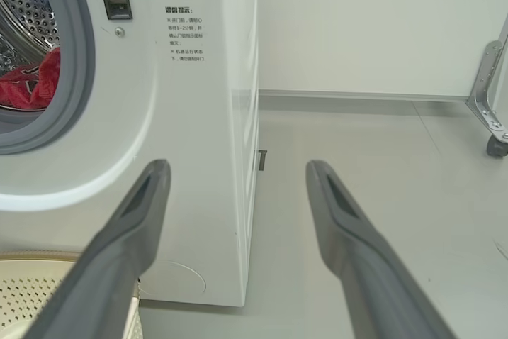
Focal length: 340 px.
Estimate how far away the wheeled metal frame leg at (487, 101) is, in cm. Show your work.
Actual size ≈ 24.9 cm
Edge pixels: (482, 57), (495, 156)
Size in the image = √((495 - 482)² + (156 - 57)²) = 100 px
Depth = focal length · actual size / size in the image = 340 · 24.9 / 100 = 84.7 cm
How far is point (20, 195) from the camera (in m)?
0.436
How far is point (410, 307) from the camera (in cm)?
6.5
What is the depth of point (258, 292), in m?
0.567
